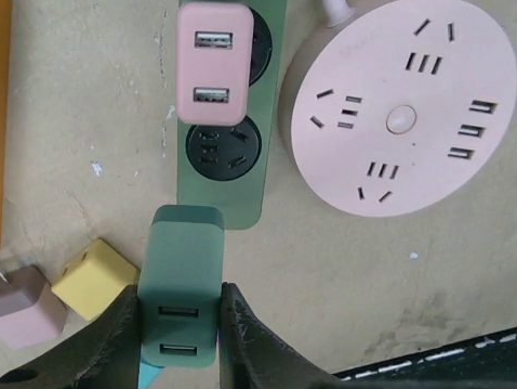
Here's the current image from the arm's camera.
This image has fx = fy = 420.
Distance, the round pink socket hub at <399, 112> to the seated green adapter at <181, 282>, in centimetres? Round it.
approx. 14 cm
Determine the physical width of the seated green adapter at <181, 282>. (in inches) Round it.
approx. 1 in
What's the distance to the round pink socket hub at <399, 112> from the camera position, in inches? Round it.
approx. 8 in
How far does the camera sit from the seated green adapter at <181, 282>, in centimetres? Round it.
approx. 13 cm
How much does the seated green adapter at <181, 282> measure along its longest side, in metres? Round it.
approx. 0.06 m
